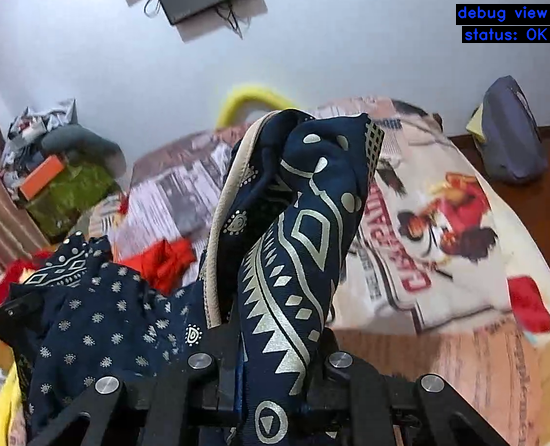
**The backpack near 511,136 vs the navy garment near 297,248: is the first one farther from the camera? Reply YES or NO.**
YES.

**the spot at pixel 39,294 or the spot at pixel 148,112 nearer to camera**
The spot at pixel 39,294.

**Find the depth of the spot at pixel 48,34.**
107.9 cm.

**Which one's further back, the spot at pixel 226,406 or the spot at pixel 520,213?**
The spot at pixel 520,213.

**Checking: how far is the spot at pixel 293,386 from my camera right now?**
7.1 cm.

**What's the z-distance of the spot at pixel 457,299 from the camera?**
28.7 cm.

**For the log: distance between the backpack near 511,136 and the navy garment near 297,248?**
135.2 cm.

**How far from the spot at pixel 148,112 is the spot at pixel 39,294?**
141.7 cm.

